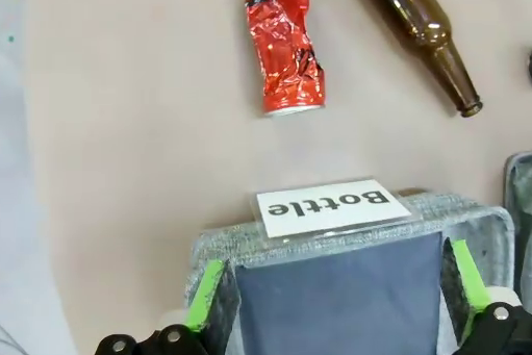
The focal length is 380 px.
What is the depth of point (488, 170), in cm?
37.3
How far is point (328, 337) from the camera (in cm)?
33.6
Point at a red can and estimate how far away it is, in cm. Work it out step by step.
Pixel: (285, 41)
Opposite edges: (253, 44), (306, 34)
Size in the image = sqrt((306 - 253)**2 + (44 - 34)**2) = 54 px
Real size ~ 4.3 cm
Distance = focal length * real size / size in the image = 380 * 4.3 / 54 = 30.3 cm
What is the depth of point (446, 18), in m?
0.31
